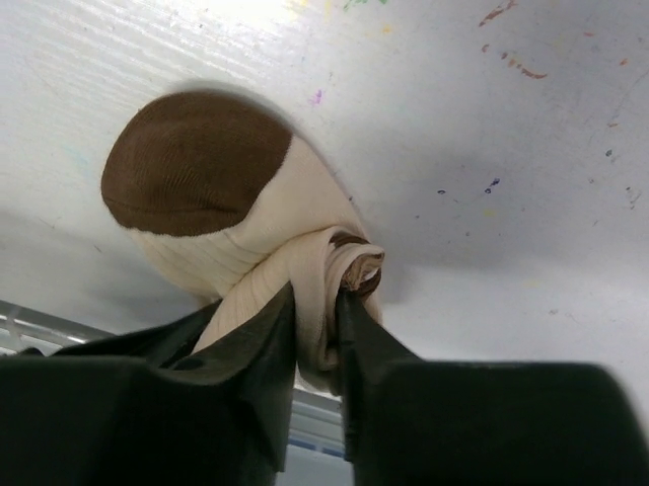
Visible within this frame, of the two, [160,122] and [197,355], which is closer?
[197,355]

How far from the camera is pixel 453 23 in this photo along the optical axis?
0.324 ft

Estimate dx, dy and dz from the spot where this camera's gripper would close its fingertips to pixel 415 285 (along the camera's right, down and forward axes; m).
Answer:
(0.040, 0.000, 0.019)

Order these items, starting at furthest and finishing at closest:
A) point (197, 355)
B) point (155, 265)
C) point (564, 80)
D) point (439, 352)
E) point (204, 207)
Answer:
point (439, 352) > point (155, 265) > point (204, 207) > point (564, 80) > point (197, 355)

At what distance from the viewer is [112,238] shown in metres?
0.173

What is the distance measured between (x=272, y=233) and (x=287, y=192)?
0.053 feet

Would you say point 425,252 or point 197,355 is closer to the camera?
point 197,355

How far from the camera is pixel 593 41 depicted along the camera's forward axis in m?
0.097

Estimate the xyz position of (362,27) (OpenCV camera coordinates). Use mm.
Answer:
(8, -55, 102)

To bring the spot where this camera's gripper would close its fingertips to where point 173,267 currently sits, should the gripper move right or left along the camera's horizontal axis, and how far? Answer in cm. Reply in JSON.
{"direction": "left", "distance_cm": 5.6}

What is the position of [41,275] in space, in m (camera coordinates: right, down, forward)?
(-0.149, 0.018, 0.201)

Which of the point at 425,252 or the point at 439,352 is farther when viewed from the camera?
the point at 439,352

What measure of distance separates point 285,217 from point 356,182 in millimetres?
27

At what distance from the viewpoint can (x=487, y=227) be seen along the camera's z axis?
0.142 metres

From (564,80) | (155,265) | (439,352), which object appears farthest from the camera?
(439,352)

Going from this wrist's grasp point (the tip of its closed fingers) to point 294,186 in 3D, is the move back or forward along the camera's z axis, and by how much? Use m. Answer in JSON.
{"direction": "back", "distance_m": 0.020}

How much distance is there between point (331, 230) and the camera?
137mm

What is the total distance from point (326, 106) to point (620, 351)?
0.575ft

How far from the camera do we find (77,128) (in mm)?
135

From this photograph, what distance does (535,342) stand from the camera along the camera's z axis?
0.186 m

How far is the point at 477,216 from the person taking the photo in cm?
13.9

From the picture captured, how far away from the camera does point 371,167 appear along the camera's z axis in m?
0.131

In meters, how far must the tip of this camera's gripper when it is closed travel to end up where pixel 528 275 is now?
0.083

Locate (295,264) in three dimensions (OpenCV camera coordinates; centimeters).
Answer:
(-1.3, 0.8, 13.5)

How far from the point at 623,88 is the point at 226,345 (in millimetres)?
119

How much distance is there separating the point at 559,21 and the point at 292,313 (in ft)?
0.338

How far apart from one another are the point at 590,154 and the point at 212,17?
115mm
